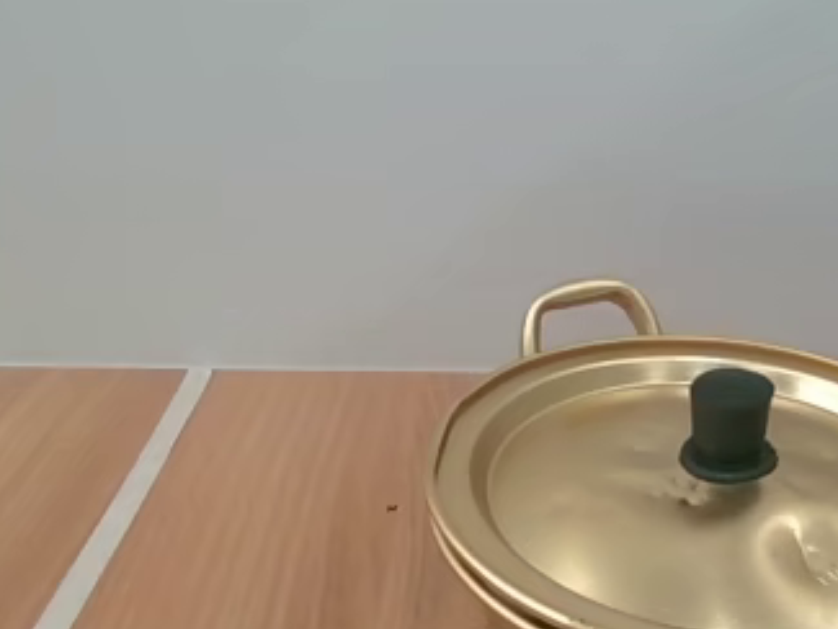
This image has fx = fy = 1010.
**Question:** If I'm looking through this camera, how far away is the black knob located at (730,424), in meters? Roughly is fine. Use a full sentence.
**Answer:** Along the camera's viewing axis, the black knob located at (730,424) is 0.27 meters out.

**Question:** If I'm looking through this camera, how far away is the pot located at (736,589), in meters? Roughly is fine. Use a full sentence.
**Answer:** Along the camera's viewing axis, the pot located at (736,589) is 0.25 meters out.

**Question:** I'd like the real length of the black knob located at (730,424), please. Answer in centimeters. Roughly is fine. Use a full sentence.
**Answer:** Tip to tip, the black knob located at (730,424) measures about 3 centimeters.

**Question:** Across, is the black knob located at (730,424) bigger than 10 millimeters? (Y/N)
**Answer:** Y

